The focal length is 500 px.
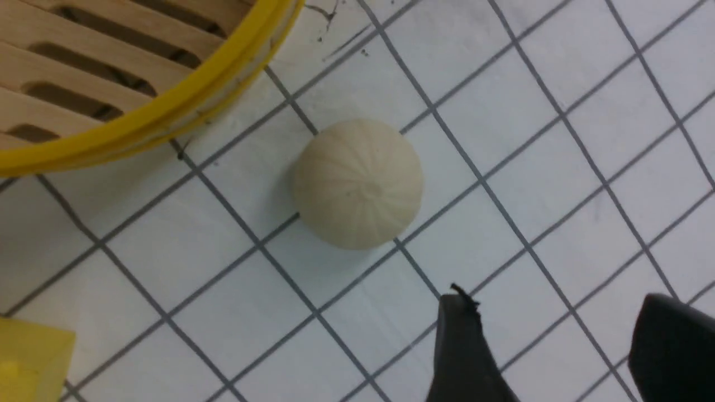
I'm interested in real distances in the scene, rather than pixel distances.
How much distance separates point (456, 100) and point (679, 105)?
11.2 cm

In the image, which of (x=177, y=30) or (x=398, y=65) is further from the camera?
(x=398, y=65)

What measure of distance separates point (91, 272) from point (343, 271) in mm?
102

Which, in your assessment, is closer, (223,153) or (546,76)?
(223,153)

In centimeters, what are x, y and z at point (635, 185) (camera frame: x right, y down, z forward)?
(13.2, -1.0, 24.2)

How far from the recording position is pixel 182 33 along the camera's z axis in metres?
0.175

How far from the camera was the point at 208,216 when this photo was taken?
210 mm

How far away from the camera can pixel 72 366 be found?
206 mm

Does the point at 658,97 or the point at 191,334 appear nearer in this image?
the point at 191,334

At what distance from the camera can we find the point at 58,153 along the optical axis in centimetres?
13.7

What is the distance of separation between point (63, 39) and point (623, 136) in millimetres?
234

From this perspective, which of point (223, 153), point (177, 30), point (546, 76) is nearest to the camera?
point (177, 30)

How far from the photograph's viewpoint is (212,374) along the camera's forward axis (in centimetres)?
21.7

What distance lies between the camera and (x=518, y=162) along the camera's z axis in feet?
0.755

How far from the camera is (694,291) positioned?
0.833ft

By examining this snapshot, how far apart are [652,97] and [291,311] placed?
0.195m

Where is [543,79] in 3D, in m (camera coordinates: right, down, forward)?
(0.083, -0.058, 0.228)

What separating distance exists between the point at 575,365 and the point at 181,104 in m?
0.214

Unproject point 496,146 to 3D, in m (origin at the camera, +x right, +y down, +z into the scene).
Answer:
(0.061, -0.028, 0.228)

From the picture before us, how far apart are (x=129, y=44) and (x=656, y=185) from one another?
0.236 m

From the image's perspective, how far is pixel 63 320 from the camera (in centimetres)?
20.4

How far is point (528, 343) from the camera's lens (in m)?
0.241

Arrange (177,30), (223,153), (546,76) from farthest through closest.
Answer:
(546,76) > (223,153) > (177,30)
